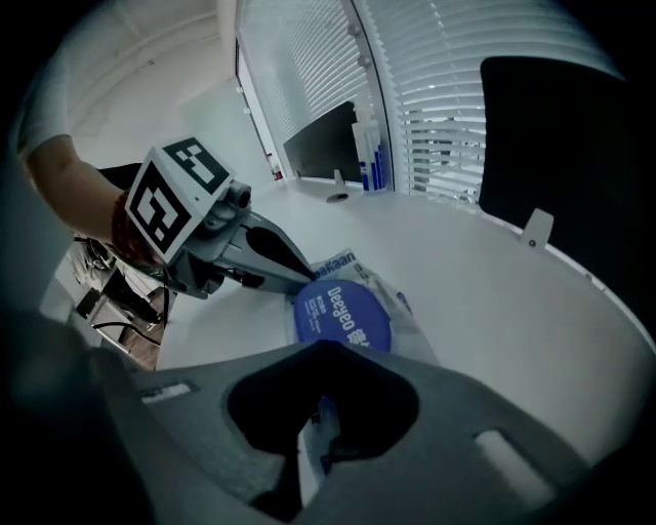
1. Tell me whether pixel x=441, y=168 is closer to the camera than pixel x=412, y=171. Yes or no?
Yes.
2. In this picture, how far from the camera is pixel x=359, y=134?
I'd estimate 11.4 inches.
3. Distance, pixel x=378, y=272 to pixel x=359, y=134?
12.5 inches or so.
4. Tell me if pixel x=384, y=177 is beyond 6 inches from the camera. Yes or no?
Yes.
5. Need depth of pixel x=424, y=238 from the camera.
It's about 8.2 inches away.
6. distance from camera to pixel x=465, y=305?
I'd say 4.7 inches.
